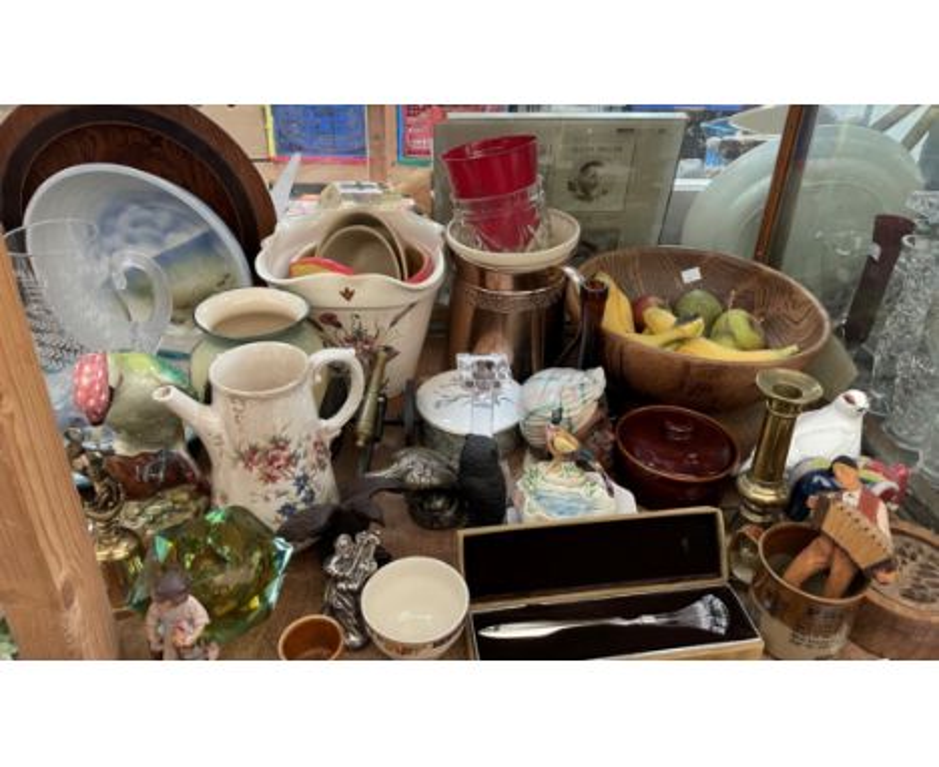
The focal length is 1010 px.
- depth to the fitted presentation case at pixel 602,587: 1.08 m.
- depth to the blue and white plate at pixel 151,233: 1.30 m.
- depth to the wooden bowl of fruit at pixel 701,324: 1.29 m.
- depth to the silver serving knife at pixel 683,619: 1.05 m.
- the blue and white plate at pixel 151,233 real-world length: 0.28 m.
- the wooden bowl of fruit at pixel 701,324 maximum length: 0.34 m.
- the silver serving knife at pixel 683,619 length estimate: 0.26 m.
